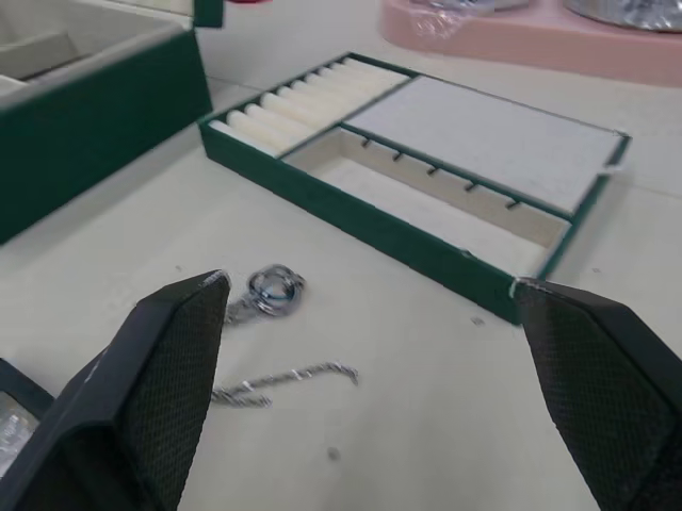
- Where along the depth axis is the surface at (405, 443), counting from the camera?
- 141 millimetres
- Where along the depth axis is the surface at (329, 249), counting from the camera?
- 208 millimetres
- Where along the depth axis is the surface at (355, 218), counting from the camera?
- 210 millimetres
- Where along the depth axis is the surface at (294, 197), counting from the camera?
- 232 millimetres
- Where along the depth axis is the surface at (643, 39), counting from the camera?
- 335 millimetres
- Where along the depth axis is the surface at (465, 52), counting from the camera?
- 389 millimetres
